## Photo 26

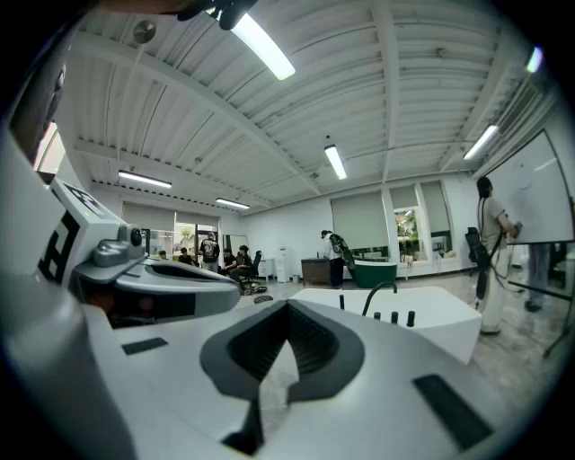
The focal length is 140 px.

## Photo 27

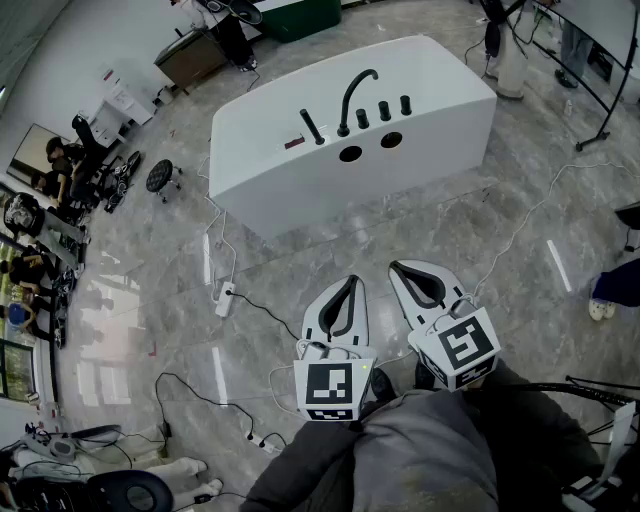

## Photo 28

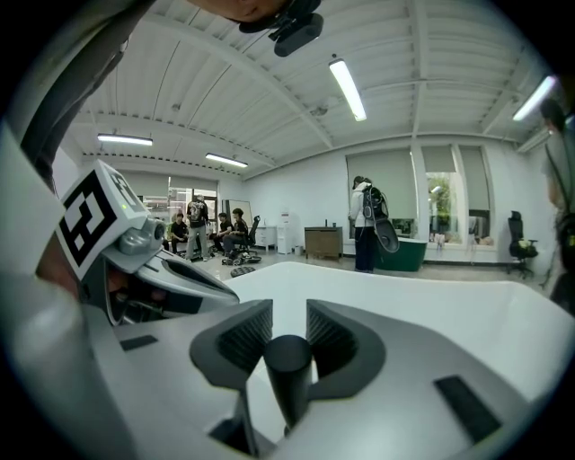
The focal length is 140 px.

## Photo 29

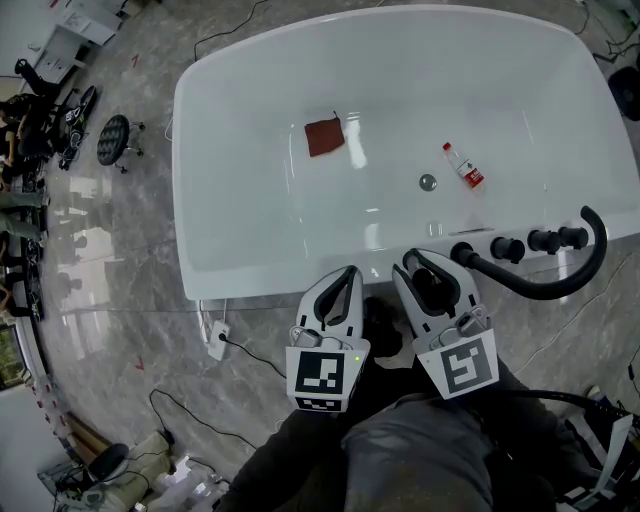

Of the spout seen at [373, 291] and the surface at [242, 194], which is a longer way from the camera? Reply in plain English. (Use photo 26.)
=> The surface at [242, 194] sits farther back.
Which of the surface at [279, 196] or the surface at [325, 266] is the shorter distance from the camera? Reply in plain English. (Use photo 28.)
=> The closer one is the surface at [325, 266].
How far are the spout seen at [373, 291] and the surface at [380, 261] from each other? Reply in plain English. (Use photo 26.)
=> Looks like 3.54m.
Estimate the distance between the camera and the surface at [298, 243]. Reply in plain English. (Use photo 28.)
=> Looks like 3.86m.
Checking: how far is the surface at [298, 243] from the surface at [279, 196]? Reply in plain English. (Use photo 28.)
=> That's roughly 1.54m.
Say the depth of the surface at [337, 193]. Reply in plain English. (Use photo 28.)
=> Somewhere near 3.17m.
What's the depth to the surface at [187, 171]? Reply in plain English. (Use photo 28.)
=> 3.49m, roughly.
